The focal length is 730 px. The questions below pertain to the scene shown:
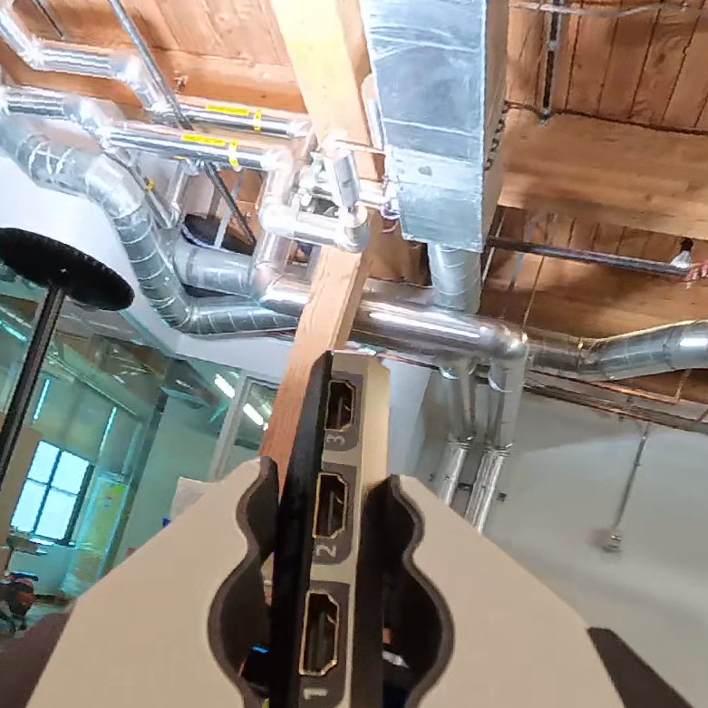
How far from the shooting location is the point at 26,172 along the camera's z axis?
11.871 ft

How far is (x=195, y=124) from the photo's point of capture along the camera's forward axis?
12.043 feet

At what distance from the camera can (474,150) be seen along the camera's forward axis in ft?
7.865

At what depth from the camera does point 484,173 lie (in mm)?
2503

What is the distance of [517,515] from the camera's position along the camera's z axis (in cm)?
469.6

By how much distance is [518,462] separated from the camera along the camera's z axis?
483.9cm

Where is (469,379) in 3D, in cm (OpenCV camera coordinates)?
(58.4, 17.9, 386.6)

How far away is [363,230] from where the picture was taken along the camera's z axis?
9.974 feet

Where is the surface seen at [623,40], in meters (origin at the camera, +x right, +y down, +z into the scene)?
(0.966, -1.058, 3.084)

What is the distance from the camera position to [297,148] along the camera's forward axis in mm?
3338

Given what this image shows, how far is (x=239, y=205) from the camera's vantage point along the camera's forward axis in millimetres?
4436

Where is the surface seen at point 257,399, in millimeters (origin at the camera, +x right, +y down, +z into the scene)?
(-650, 350, 4899)
